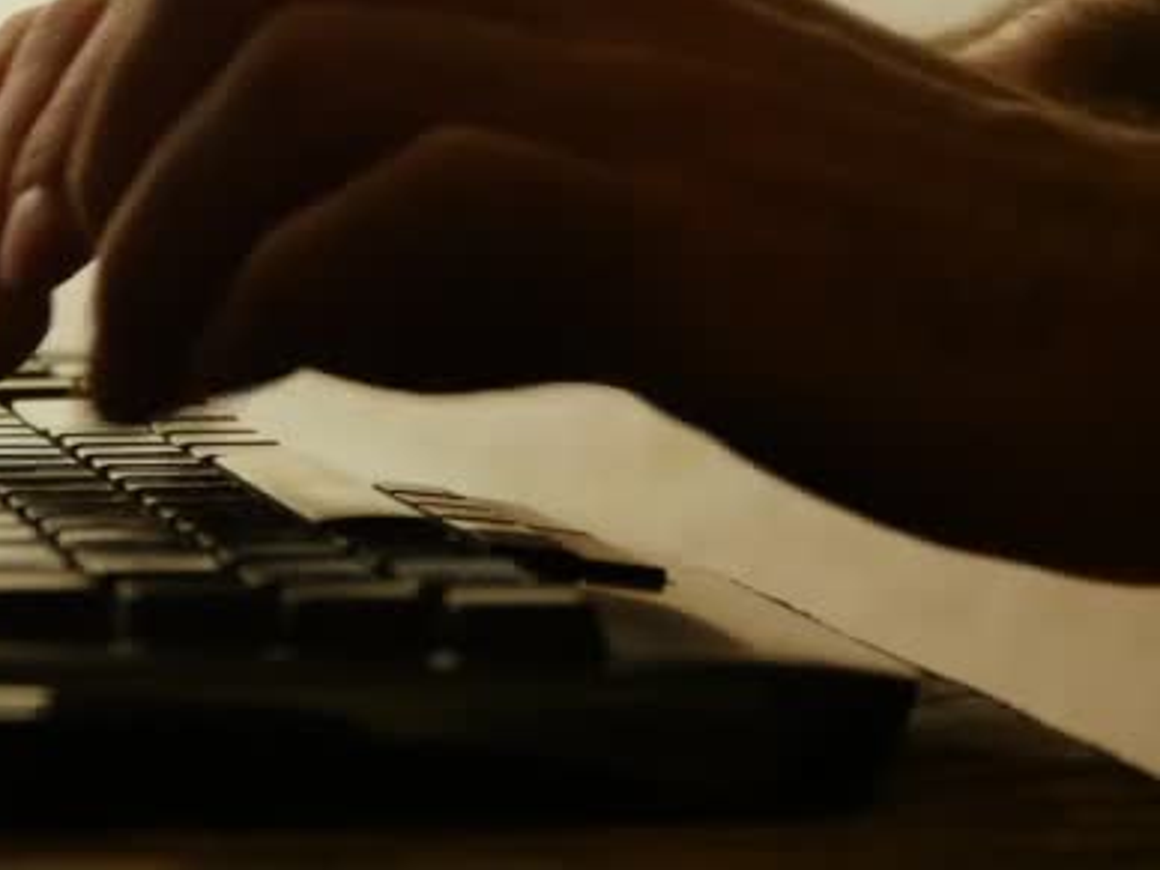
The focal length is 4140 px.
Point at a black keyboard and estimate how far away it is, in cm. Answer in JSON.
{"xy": [40, 587], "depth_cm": 46.7}
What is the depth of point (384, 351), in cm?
51.4
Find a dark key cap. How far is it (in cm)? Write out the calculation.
Location: (524, 623)
Edge pixels: (446, 614), (602, 635)
Size in pixels = √((602 - 446)² + (635 - 614)²) = 157 px
Actual size ≈ 1.8 cm
Distance from the camera = focal length · actual size / size in pixels = 4140 · 1.8 / 157 = 47.5 cm
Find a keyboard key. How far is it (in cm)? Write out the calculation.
Location: (312, 488)
Edge pixels: (219, 458), (432, 524)
Size in pixels = √((432 - 219)² + (524 - 458)²) = 223 px
Actual size ≈ 3.1 cm
Distance from the camera = focal length · actual size / size in pixels = 4140 · 3.1 / 223 = 57.6 cm
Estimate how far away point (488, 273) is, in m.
0.506
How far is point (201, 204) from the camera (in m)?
0.514
